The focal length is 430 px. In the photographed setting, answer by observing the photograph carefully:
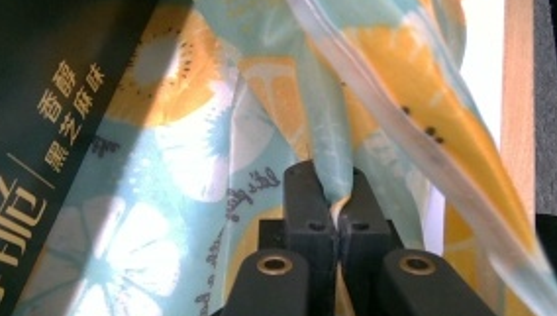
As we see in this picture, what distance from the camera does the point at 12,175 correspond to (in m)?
0.092

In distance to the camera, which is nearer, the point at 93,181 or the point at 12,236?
the point at 12,236

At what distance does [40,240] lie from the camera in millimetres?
107

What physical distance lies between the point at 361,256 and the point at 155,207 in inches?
2.48

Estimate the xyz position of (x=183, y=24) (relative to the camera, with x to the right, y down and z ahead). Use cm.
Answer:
(-3.1, -4.4, 14.1)

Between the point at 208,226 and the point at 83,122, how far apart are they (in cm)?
4.5

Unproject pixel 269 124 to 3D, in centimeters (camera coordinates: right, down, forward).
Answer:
(-0.2, -0.9, 11.3)

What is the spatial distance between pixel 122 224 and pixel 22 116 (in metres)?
0.037

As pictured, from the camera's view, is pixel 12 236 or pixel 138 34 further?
pixel 138 34

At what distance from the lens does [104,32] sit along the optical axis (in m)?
0.117

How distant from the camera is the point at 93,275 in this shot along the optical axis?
0.107 meters

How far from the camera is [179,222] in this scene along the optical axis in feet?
0.371

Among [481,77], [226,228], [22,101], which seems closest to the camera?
[22,101]

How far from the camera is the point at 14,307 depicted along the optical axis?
0.103 meters

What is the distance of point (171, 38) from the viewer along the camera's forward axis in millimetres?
139

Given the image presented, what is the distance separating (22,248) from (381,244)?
85mm

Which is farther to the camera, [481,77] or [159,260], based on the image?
[481,77]

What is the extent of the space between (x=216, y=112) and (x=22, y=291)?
7.0 cm

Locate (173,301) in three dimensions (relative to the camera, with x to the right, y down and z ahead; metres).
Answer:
(-0.026, 0.036, 0.104)

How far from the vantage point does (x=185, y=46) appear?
0.137 meters

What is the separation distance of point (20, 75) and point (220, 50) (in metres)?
0.062

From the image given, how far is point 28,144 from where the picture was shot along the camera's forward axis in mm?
95

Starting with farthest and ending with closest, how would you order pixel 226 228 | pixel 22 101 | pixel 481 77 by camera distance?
pixel 481 77 > pixel 226 228 > pixel 22 101
